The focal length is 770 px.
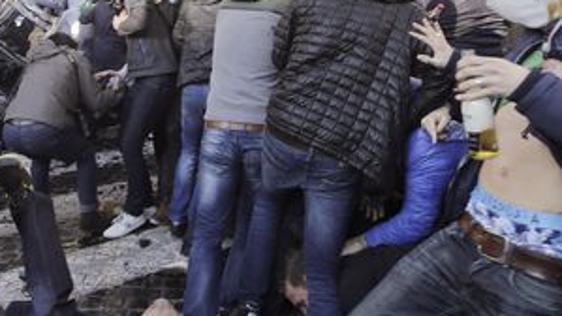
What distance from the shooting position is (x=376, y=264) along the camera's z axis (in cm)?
326

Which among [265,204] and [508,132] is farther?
[265,204]

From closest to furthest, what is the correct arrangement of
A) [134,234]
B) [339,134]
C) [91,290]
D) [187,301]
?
[339,134]
[187,301]
[91,290]
[134,234]

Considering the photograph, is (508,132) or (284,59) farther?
(284,59)

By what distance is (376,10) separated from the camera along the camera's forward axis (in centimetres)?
313

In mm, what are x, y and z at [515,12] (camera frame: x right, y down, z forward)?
(706, -452, 2508)

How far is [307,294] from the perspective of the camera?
3.22 meters

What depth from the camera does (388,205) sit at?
3.42 meters

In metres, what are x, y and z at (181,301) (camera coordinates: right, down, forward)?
(-0.57, 0.81, 4.40)

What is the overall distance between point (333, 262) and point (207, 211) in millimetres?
820

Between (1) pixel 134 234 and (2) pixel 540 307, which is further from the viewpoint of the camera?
(1) pixel 134 234

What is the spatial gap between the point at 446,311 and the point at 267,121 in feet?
3.95

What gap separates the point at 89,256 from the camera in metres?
5.02

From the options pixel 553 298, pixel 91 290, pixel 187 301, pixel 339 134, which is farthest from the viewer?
pixel 91 290

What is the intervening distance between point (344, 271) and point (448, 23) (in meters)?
1.23

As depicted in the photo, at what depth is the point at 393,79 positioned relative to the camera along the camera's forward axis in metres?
3.13

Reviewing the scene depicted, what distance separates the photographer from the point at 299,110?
318cm

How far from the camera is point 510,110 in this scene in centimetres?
227

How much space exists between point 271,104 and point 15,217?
4.06 feet

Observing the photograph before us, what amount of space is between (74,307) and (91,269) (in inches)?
61.7

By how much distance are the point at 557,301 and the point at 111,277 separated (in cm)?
310

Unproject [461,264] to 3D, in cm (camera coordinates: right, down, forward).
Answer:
(51, 30, 240)

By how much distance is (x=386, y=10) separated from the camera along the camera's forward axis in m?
3.14
